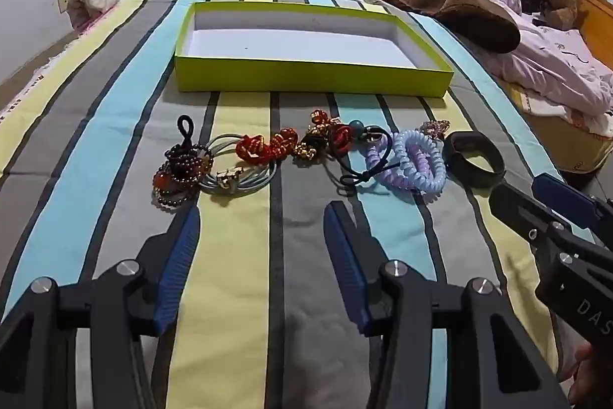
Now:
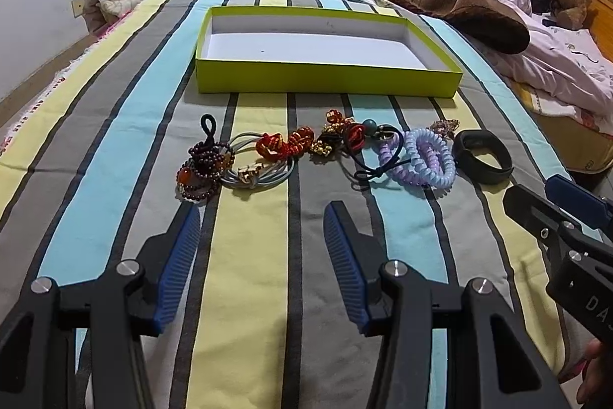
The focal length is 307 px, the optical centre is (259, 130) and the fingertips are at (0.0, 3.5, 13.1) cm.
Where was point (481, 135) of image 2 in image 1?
[473, 137]
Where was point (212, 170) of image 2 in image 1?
[189, 174]
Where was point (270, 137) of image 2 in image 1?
[250, 139]
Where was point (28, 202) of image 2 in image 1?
[3, 207]
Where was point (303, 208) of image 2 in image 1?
[285, 215]
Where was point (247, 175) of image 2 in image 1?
[226, 180]
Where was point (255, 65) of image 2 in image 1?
[238, 63]
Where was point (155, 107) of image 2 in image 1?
[133, 107]
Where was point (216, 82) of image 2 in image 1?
[197, 81]
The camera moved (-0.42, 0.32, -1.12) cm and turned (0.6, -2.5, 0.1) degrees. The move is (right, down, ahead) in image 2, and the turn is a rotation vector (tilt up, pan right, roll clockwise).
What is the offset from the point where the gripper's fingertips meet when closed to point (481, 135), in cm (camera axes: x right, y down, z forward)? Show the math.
In image 1: (473, 137)
Lens distortion: too large to triangulate
Depth by eye ≈ 22.7 cm
Right of the camera ≈ 20.3 cm
Down from the camera ≈ 0.5 cm
Offset = (right, down, depth) - fingertips = (20.3, 0.5, 22.7) - (0.0, 3.5, 13.1) = (20.3, -3.0, 9.6) cm
Between the fingers? no
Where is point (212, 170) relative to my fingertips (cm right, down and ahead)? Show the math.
In image 1: (189, 174)
Lens distortion: small
Without the rotation = (189, 174) rotated by (-0.6, 2.5, -0.1) degrees = (203, 177)
Parallax in x = 203 - 212 = -9 px, too small to triangulate
Depth by eye ≈ 19.4 cm
Right of the camera = (x - centre x) × depth / focal length = (212 - 259) × 19.4 / 307 = -3.0 cm
Down from the camera = (y - centre y) × depth / focal length = (170 - 130) × 19.4 / 307 = 2.5 cm
Offset = (right, down, depth) - fingertips = (-3.0, 2.5, 19.4) - (0.0, 3.5, 13.1) = (-3.0, -1.0, 6.3) cm
Between the fingers? no
